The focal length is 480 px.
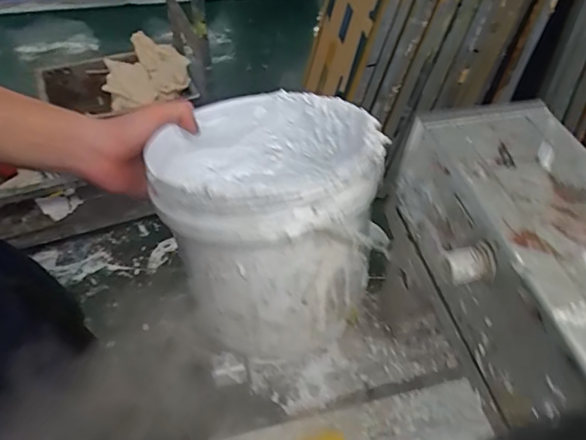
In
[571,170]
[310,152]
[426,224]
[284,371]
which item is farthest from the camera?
[310,152]

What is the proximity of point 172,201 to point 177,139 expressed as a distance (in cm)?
12.6

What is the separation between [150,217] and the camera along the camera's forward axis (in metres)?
1.80

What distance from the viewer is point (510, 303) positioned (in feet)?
0.93

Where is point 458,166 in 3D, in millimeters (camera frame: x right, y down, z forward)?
(115, -37, 327)

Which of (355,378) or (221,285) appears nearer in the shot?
(221,285)

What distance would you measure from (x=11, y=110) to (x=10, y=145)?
3.2 cm

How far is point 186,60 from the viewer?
1.74 meters

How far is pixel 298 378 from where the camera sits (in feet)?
1.60

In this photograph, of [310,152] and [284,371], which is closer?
[284,371]

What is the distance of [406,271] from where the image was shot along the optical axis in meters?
0.44

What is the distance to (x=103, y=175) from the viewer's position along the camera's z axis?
482 millimetres

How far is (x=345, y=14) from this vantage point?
1.73 meters

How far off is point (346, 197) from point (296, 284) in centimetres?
9.5

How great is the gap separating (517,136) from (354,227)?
15.0 cm

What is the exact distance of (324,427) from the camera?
469 millimetres

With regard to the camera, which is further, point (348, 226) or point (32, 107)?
point (32, 107)

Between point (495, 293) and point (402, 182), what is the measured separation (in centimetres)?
14.5

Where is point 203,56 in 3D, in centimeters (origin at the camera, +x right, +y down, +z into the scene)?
(-26.9, -49.4, 146.9)

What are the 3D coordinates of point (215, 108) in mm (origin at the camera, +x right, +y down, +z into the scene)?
(-86, -124, 545)

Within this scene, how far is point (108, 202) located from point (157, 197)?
4.491ft

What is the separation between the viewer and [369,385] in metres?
0.51

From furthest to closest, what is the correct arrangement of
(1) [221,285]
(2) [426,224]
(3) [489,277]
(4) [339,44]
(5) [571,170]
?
(4) [339,44] → (1) [221,285] → (2) [426,224] → (5) [571,170] → (3) [489,277]
